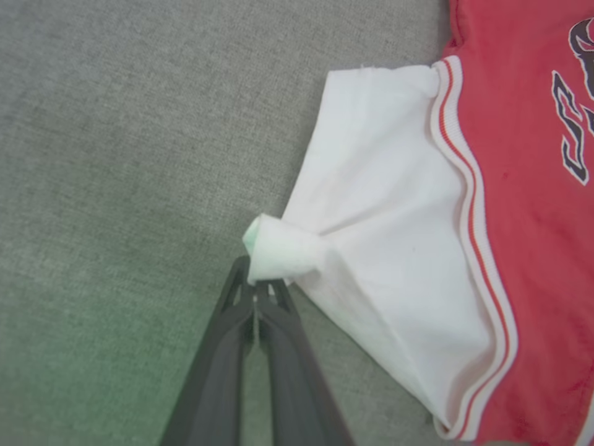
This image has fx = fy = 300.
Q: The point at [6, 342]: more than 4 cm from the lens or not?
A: Yes
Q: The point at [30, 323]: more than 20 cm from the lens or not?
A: No
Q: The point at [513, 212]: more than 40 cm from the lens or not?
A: No
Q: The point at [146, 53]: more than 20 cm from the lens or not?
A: No
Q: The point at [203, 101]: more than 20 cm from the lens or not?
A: No
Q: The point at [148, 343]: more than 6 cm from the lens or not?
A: Yes
